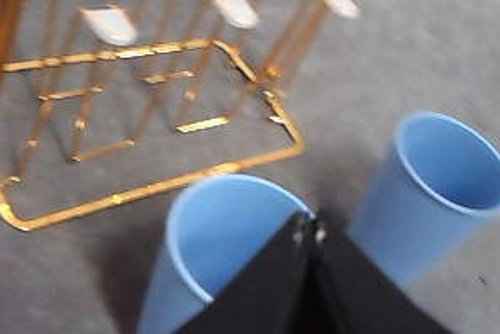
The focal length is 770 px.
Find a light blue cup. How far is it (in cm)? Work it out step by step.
Location: (468, 190)
Endpoints: (386, 157), (466, 237)
Apparent size = √((466 - 386)² + (237 - 157)²) = 113 px
True size ≈ 6.7 cm
Distance = focal length × true size / apparent size = 770 × 6.7 / 113 = 45.7 cm
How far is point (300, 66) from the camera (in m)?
0.666
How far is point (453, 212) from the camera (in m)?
0.442
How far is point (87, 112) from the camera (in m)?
0.525
